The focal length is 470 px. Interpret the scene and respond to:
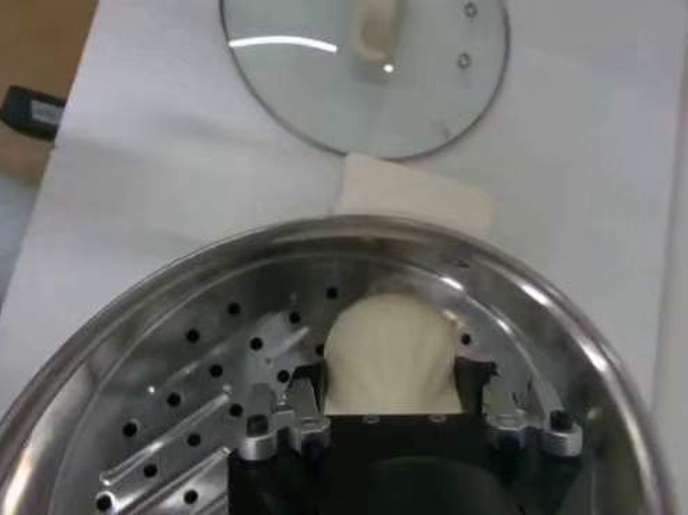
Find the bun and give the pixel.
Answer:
(390, 350)

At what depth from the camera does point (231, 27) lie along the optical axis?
42.1 centimetres

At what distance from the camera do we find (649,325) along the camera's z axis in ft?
1.374

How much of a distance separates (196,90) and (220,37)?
55 millimetres

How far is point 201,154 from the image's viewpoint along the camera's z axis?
0.404m

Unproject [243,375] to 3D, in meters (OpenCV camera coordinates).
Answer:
(-0.054, 0.064, 0.253)

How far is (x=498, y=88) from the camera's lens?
0.433m

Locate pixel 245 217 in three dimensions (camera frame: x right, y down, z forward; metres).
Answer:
(-0.082, -0.034, 0.401)

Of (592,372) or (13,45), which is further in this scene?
(13,45)

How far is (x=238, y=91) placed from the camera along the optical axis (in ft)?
1.369

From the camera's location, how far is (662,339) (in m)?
0.421

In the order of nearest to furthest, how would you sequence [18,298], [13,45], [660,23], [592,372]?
[592,372], [18,298], [660,23], [13,45]

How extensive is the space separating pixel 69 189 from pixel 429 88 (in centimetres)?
32.1

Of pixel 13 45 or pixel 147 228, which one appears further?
pixel 13 45

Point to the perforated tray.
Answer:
(188, 405)

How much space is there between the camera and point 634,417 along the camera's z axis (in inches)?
8.96

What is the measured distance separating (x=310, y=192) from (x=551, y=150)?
0.763 ft

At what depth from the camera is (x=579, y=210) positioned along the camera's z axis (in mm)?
426

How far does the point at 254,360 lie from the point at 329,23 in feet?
1.088
